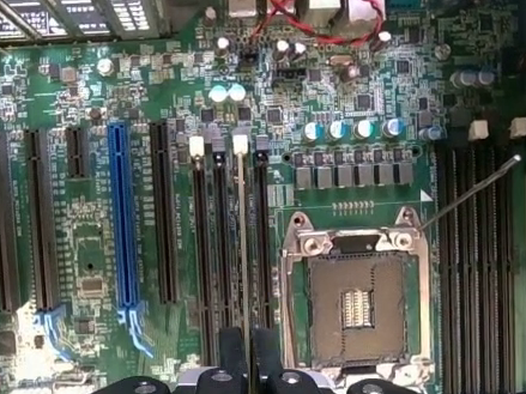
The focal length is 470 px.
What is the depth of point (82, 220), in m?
0.24
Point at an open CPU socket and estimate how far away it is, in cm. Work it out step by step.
Position in the image: (354, 302)
Edge pixels: (281, 302), (429, 298)
Size in pixels = sqrt((429 - 281)**2 + (302 - 298)**2) = 148 px
Real size ~ 7.8 cm
Distance from the camera = focal length * real size / size in pixels = 470 * 7.8 / 148 = 24.8 cm
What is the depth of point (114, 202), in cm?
23.4
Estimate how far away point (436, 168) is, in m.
0.24
